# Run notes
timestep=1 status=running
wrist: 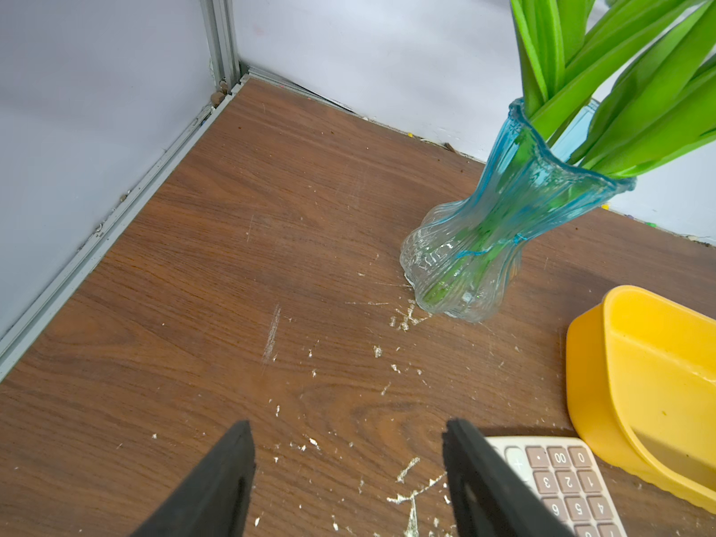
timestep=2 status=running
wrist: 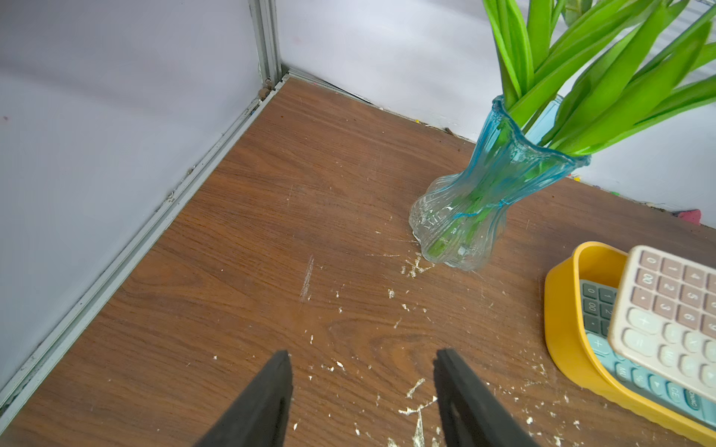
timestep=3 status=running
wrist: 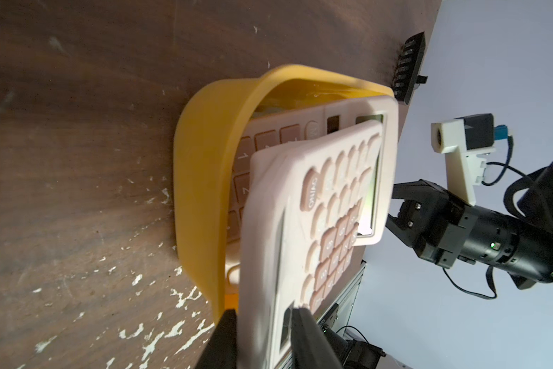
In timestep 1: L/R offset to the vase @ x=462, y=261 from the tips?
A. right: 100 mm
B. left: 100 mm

A

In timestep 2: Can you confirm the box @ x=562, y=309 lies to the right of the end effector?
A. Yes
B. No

A

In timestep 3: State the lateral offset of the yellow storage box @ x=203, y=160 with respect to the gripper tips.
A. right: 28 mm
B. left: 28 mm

B

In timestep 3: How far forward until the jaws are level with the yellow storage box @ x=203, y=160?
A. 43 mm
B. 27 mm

A

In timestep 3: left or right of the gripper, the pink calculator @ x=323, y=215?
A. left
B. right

B

